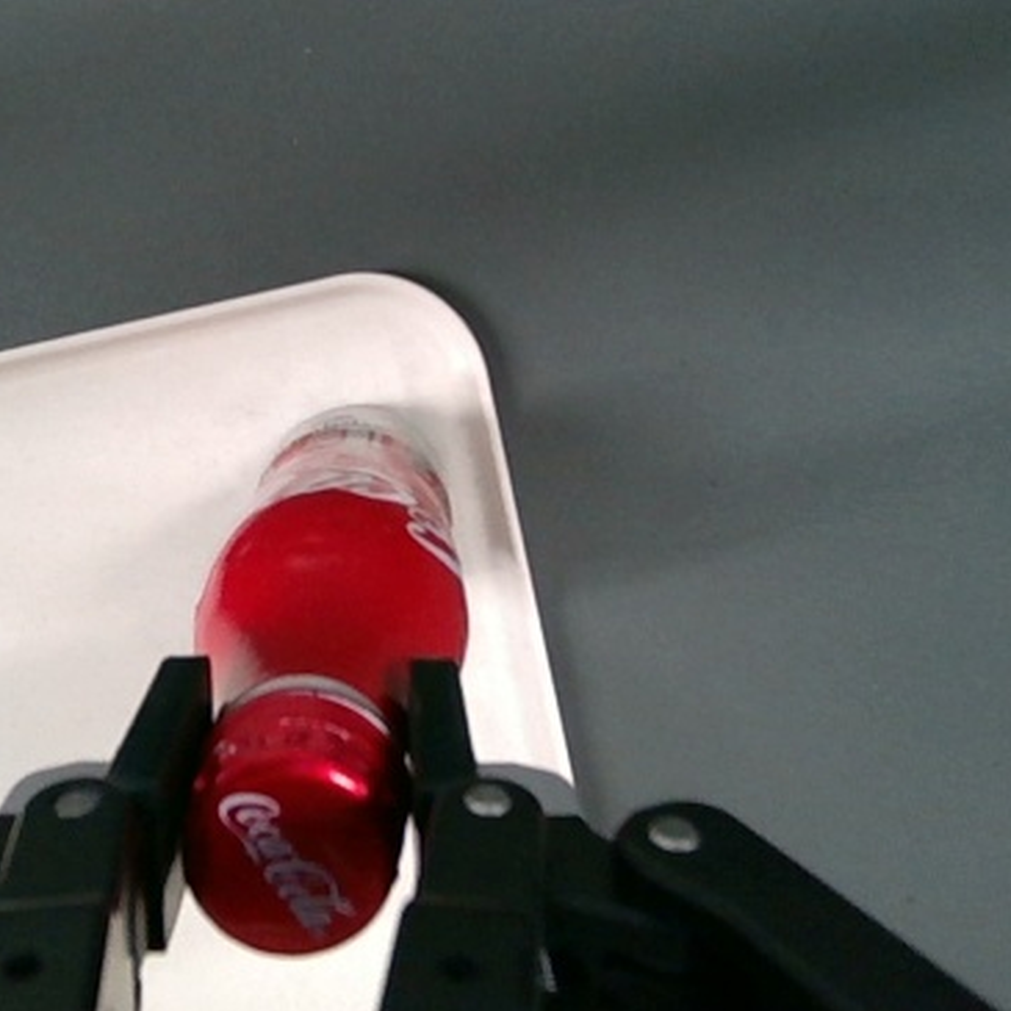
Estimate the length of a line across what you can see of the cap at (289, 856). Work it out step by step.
Actual size ≈ 3.1 cm
Edge pixels: (270, 951), (323, 688)
Size in pixels = √((323 - 270)² + (951 - 688)²) = 268 px
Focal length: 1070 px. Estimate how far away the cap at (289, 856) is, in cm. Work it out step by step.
Depth = focal length × actual size / size in pixels = 1070 × 3.1 / 268 = 12.4 cm
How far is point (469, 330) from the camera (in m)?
0.301
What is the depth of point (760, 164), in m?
0.295
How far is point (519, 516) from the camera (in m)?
0.305
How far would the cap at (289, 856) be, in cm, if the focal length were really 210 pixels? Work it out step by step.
Depth = focal length × actual size / size in pixels = 210 × 3.1 / 268 = 2.4 cm
